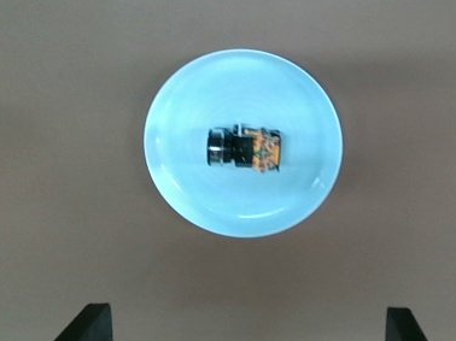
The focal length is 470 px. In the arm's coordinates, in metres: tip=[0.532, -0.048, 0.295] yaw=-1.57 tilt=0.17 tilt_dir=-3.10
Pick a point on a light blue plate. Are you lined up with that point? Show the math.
Light blue plate: pixel (247, 87)
Going straight down, the gripper lands at: (267, 124)
Gap right in the picture: about -0.018 m
Gap up in the picture: about 0.036 m
Picture right, in the arm's axes = (cos(yaw), sin(yaw)) = (cos(-1.57), sin(-1.57)) = (0.001, -1.000)
Picture up, in the arm's axes = (-sin(yaw), cos(yaw)) = (1.000, 0.001)
Move = gap right * picture right + gap up * picture up = -0.018 * (0.001, -1.000) + 0.036 * (1.000, 0.001) = (0.036, 0.018) m
Goal = tip + move = (0.532, -0.048) + (0.036, 0.018) = (0.568, -0.030) m
Distance to move = sqrt(0.036^2 + 0.018^2) = 0.040 m
Lined up (within 0.02 m)? 0.040 >= 0.02, so no
